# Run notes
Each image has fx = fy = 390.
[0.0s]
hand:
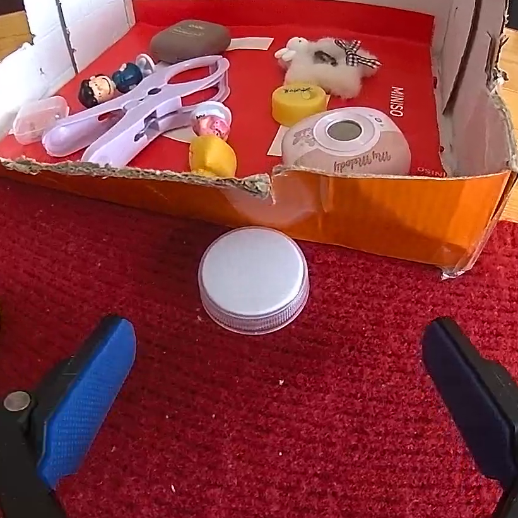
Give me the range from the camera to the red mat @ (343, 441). approximately 10.5 cm
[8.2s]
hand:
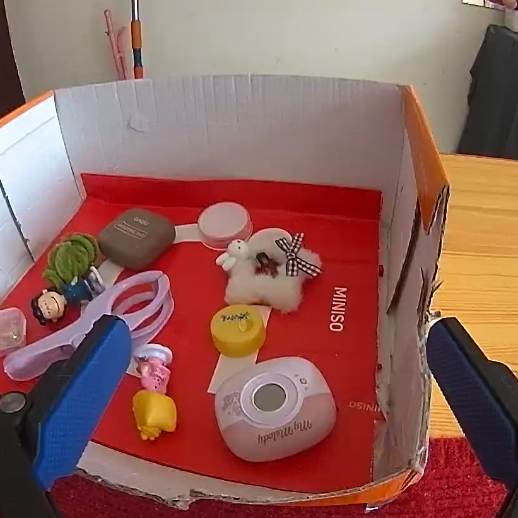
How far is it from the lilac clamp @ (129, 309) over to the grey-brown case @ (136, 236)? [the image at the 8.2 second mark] approximately 6.4 cm
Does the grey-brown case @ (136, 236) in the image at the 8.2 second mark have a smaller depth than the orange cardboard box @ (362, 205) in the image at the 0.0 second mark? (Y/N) N
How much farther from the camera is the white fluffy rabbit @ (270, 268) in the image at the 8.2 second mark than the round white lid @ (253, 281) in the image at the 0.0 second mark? 10.7 cm
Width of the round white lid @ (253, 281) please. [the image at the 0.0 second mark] approximately 3.8 cm
